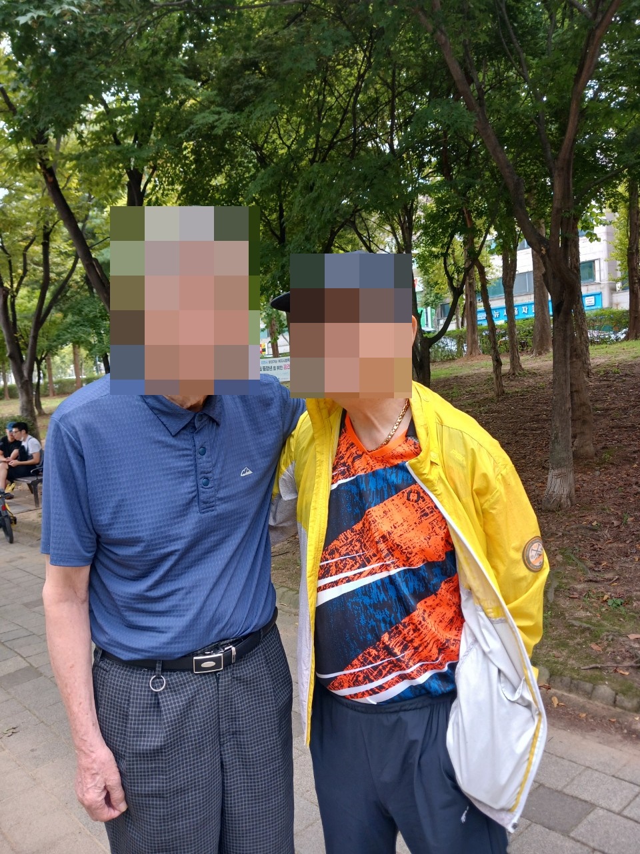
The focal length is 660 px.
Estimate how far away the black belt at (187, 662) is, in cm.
125.0
